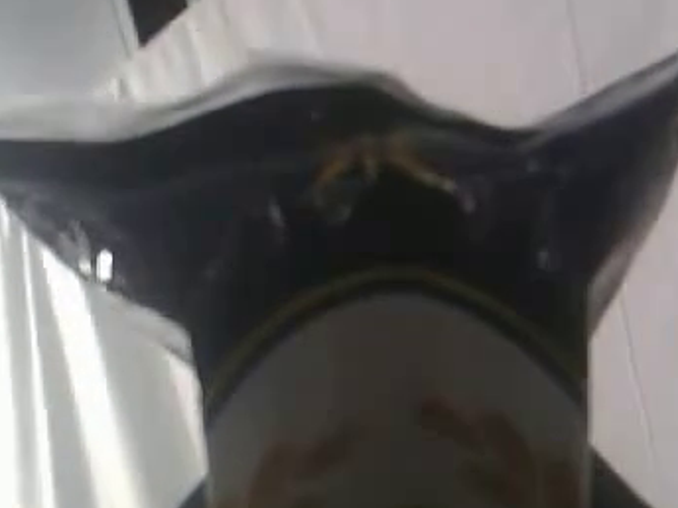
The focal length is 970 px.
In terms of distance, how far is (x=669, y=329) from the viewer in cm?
51.4

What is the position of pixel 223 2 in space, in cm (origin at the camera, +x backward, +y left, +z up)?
(-76.0, 8.7, 19.2)

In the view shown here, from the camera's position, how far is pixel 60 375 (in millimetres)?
1082

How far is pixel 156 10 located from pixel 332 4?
0.512 metres

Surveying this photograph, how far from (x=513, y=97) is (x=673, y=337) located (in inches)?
6.43

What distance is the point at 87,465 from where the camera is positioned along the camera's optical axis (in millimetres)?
1051

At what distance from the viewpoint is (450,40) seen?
0.594 meters

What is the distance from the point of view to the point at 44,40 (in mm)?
1290

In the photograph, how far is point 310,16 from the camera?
686 mm

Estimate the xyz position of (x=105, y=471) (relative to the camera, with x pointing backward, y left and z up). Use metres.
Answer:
(-1.025, 0.236, -0.224)

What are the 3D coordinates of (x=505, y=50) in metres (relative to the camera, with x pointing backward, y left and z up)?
(-0.565, -0.098, 0.118)

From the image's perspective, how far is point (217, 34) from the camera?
769 mm

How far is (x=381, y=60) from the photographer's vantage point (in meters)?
0.638

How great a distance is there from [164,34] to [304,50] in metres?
0.182

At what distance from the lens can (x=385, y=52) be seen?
2.081 ft
